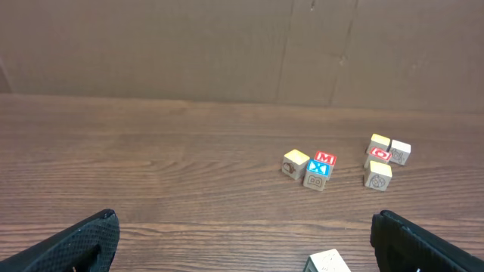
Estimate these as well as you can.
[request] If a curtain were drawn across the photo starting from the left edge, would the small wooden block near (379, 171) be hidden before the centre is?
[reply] no
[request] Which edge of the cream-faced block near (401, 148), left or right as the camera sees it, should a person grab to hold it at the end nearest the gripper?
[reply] left
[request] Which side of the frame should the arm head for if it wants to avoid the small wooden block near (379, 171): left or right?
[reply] left
